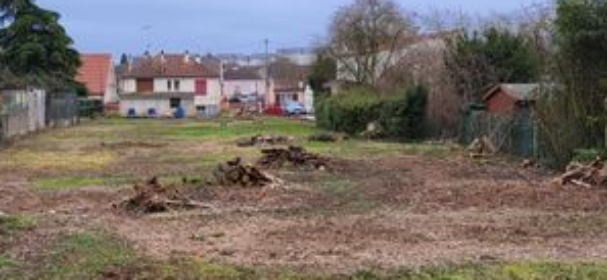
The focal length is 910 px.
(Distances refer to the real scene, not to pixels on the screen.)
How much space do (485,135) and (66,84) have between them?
36.3m

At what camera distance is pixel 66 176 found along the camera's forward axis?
21.2m

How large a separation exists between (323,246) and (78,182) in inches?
382

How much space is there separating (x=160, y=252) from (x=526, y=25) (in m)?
37.7

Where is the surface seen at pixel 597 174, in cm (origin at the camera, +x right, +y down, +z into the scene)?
(573, 70, 1866)

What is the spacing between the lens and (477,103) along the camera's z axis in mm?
34007

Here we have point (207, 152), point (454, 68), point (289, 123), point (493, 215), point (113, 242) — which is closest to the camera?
point (113, 242)

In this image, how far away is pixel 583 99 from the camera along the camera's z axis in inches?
837

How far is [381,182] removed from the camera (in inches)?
756

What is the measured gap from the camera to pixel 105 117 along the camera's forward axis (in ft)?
221

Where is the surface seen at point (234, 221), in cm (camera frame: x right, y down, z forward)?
(-104, 122, 1352)

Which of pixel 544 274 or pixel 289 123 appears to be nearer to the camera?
pixel 544 274

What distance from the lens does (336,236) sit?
12.1 meters

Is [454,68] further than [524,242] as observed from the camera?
Yes

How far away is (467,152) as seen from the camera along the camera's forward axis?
2814cm

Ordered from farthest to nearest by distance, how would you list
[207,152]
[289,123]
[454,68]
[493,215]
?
[289,123] > [454,68] > [207,152] > [493,215]

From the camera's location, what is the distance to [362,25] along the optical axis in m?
57.2

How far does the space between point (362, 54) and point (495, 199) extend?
41.9 m

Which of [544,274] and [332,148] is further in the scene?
[332,148]

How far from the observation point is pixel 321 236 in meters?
12.1

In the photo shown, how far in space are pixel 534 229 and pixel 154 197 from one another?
19.3 feet

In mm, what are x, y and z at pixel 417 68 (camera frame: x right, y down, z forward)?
(5685, -3581, 47096)

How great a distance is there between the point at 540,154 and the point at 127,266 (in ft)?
53.0
